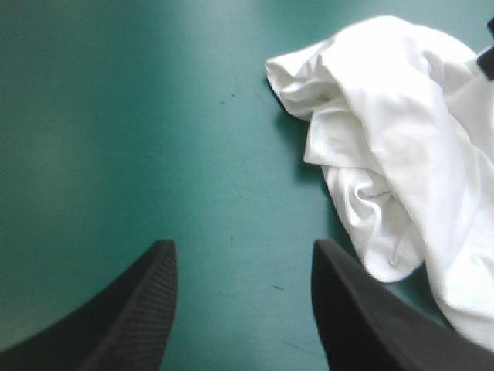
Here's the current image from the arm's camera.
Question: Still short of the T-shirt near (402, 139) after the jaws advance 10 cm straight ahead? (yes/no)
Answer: Yes

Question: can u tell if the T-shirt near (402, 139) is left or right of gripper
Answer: The side of the gripper that the T-shirt near (402, 139) is on is the right.

